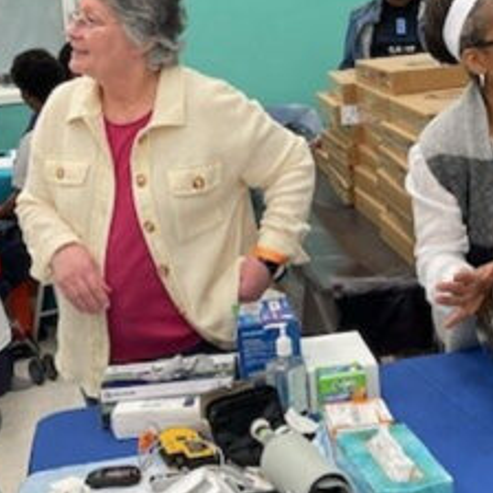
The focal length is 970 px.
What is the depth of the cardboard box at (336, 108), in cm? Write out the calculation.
Edges: (317, 95), (360, 116)
Physical span ≈ 17.8 cm
Apparent span = √((360 - 317)² + (116 - 95)²) = 48 px
Distance from the camera = focal length × physical span / apparent span = 970 × 17.8 / 48 = 359.7 cm
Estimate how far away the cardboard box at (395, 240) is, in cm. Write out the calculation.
Edges: (383, 210), (411, 264)
Physical span ≈ 18.4 cm
Apparent span = √((411 - 383)² + (264 - 210)²) = 61 px
Distance from the camera = focal length × physical span / apparent span = 970 × 18.4 / 61 = 292.6 cm
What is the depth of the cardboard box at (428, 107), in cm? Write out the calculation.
Edges: (387, 105), (459, 96)
Physical span ≈ 20.6 cm
Apparent span = √((459 - 387)² + (105 - 96)²) = 73 px
Distance from the camera = focal length × physical span / apparent span = 970 × 20.6 / 73 = 273.7 cm
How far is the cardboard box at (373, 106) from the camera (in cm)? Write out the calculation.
Edges: (368, 85), (368, 123)
Physical span ≈ 12.5 cm
Apparent span = 123 - 85 = 38 px
Distance from the camera = focal length × physical span / apparent span = 970 × 12.5 / 38 = 319.1 cm
